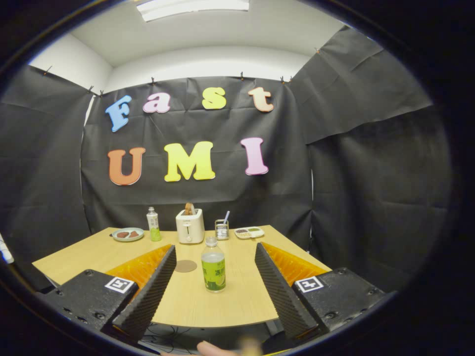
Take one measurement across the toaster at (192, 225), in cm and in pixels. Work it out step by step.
True size ≈ 13.9 cm
Edge pixels: (176, 227), (204, 225)
Size in pixels = √((204 − 176)² + (227 − 225)²) = 28 px
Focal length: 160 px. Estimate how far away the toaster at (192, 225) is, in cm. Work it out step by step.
Depth = focal length × true size / size in pixels = 160 × 13.9 / 28 = 79.4 cm
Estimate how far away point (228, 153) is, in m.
1.08
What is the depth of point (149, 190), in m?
1.03
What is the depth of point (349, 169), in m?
0.68
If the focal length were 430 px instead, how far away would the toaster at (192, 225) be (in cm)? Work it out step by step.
Depth = focal length × true size / size in pixels = 430 × 13.9 / 28 = 213.5 cm
